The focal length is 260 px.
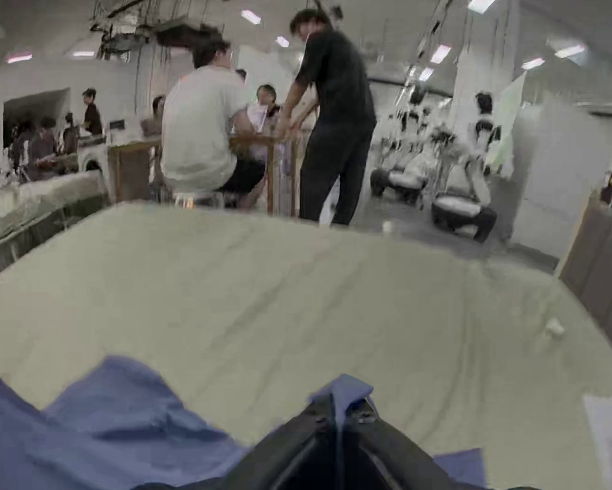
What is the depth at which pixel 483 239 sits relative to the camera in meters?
2.356

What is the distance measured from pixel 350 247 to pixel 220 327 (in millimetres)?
454

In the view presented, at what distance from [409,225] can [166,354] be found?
2.598 metres

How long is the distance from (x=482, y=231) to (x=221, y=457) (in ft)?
9.407

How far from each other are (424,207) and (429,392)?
332.4 centimetres

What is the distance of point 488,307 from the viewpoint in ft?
1.707

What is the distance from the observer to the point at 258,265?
0.635 metres

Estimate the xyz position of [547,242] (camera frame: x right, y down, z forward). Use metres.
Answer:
(2.662, -0.143, 2.109)

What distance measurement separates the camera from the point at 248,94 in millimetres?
1232

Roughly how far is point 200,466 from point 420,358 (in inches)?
14.51

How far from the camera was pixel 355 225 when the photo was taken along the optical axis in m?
2.438

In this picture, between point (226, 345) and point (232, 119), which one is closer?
point (226, 345)

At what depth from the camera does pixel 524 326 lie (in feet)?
1.481

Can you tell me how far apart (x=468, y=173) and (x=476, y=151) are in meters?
0.293

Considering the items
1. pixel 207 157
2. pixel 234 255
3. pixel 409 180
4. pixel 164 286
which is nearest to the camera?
pixel 164 286

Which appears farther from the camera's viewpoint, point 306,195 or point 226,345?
point 306,195

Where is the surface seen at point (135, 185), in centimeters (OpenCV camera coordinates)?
(-178.6, -67.2, 240.6)

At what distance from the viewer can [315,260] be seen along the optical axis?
0.675 metres

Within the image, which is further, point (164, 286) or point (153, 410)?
point (164, 286)

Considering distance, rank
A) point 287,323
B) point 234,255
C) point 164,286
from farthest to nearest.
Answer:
point 234,255
point 164,286
point 287,323

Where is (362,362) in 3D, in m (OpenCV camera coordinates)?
(0.086, 0.183, 0.376)

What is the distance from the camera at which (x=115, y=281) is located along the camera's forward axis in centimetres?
53.5

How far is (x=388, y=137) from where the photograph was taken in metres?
3.368
